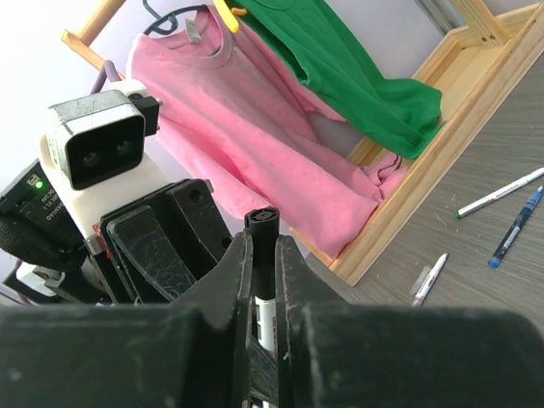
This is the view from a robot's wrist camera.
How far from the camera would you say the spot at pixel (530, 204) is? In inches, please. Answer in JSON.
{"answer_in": 18.0}

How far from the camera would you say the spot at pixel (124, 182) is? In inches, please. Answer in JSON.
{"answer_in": 8.3}

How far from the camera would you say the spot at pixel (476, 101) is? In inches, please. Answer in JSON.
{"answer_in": 24.0}

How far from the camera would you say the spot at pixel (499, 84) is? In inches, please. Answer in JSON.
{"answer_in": 24.2}

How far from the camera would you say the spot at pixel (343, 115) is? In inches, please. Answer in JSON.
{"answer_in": 22.5}

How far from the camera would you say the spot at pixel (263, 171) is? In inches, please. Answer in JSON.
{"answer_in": 21.2}

